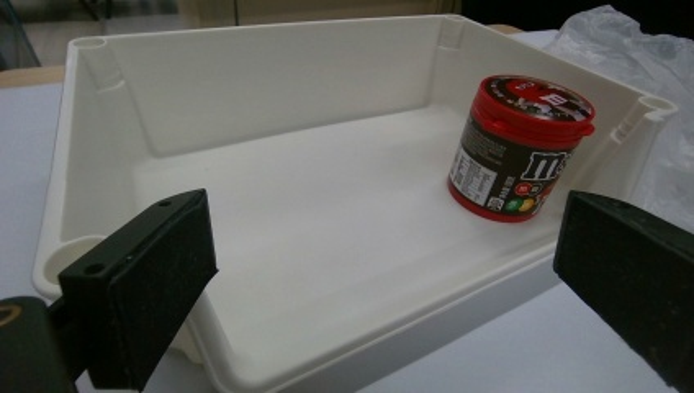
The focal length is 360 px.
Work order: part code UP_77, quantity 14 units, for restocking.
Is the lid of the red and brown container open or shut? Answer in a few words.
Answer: It is shut.
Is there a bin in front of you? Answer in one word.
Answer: Yes
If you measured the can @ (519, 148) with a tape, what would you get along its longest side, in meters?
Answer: 0.088 metres
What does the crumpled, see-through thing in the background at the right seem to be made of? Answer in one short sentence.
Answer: It seems to be made of thin, clear plastic.
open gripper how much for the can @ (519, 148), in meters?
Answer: 0.059 metres
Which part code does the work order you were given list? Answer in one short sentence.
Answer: The work order lists part code UP_77.
